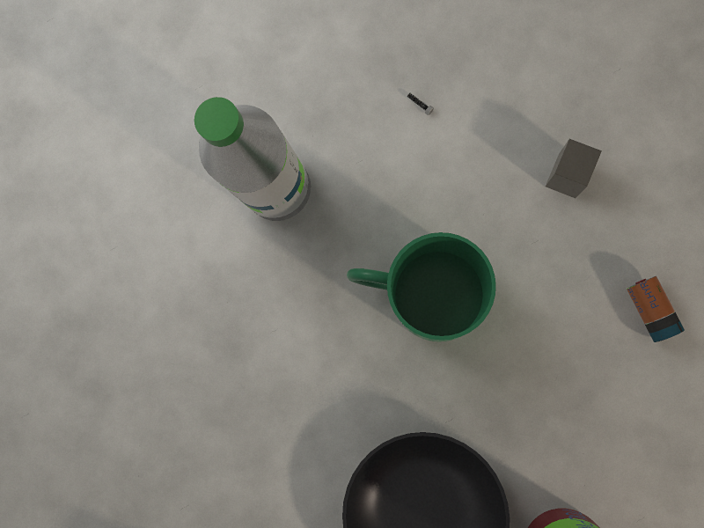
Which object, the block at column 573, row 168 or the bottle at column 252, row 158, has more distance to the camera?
the block
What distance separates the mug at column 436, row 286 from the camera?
~23.4 in
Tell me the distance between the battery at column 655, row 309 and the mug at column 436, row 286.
~7.1 in
